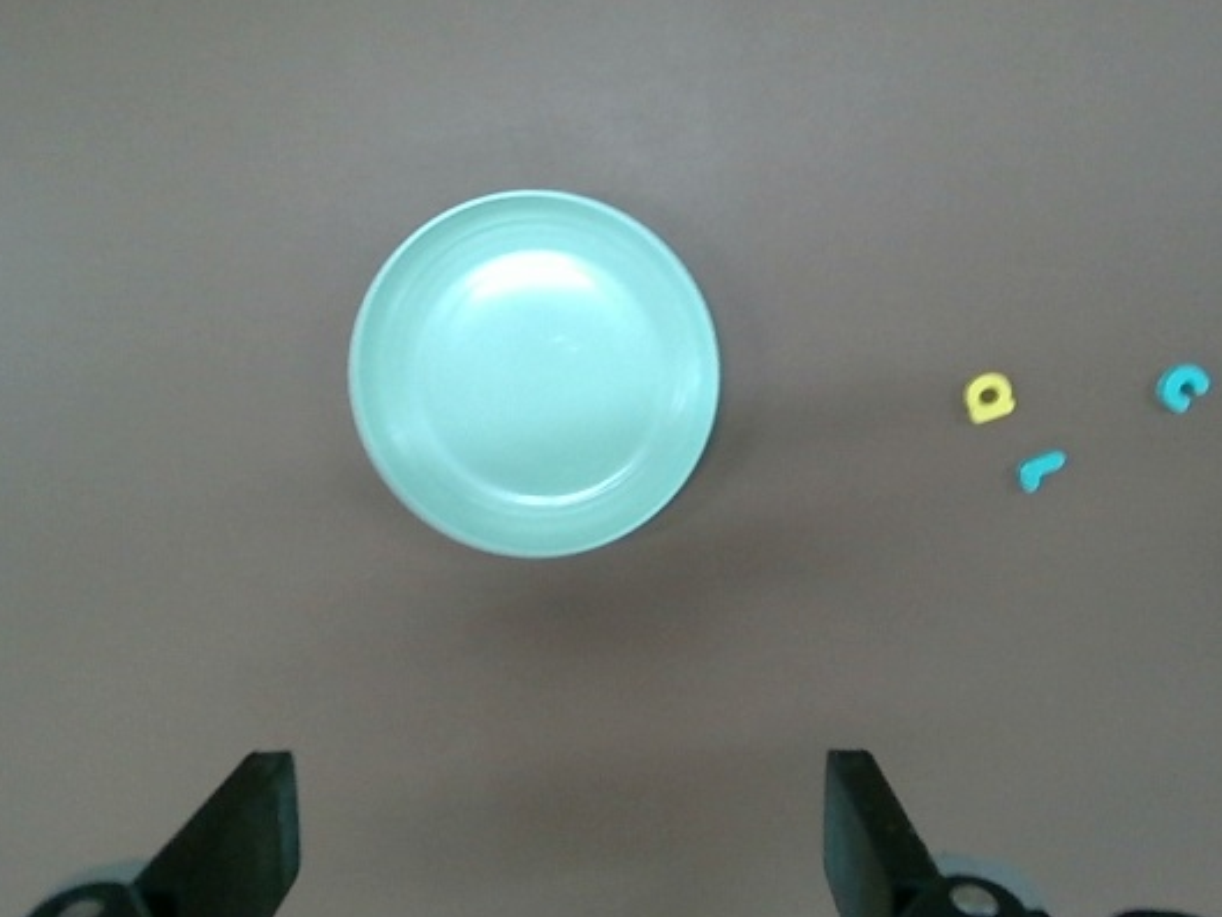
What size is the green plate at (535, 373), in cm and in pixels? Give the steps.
True size: about 20.0 cm
Opposite edges: (348, 373), (720, 373)
Apparent size = 720 - 348 = 372 px
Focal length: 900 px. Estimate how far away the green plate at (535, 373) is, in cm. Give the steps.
Depth = focal length * true size / apparent size = 900 * 20.0 / 372 = 48.4 cm
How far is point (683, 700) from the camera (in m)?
0.540
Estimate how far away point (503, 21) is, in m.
0.475
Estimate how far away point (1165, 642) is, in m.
0.533
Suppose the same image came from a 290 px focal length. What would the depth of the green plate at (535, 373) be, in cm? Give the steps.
Depth = focal length * true size / apparent size = 290 * 20.0 / 372 = 15.6 cm
